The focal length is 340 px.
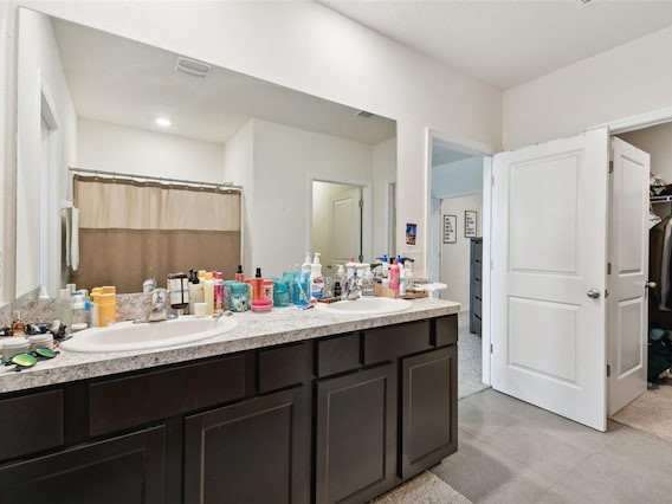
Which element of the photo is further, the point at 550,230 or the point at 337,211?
the point at 550,230

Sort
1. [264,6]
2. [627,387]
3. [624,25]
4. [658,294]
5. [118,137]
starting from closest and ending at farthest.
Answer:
[118,137] < [264,6] < [624,25] < [627,387] < [658,294]

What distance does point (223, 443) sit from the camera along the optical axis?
117 cm

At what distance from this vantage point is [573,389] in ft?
7.75

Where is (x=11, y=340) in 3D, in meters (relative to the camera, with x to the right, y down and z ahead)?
(-0.92, 0.25, 1.00)

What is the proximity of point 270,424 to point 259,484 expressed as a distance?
0.21 meters

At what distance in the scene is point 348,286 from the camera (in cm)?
201

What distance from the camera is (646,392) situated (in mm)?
2774

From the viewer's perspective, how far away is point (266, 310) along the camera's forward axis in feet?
5.29

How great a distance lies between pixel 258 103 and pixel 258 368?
53.9 inches

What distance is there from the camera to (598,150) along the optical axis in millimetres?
2228

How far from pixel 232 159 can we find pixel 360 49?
1.15 m

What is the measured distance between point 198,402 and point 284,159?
1313 millimetres

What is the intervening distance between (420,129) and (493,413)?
2.19m

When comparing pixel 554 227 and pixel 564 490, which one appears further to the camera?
pixel 554 227

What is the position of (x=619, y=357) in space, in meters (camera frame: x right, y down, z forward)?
(2.10, 0.78, 2.43)

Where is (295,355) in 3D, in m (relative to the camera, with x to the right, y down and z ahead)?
(-0.16, 0.40, 1.33)

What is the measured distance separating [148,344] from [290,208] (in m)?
1.06

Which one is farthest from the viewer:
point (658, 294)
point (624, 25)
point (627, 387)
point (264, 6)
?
point (658, 294)

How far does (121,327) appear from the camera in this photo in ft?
4.35

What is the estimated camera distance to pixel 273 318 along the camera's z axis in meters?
1.48

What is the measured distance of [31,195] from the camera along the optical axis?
131 centimetres
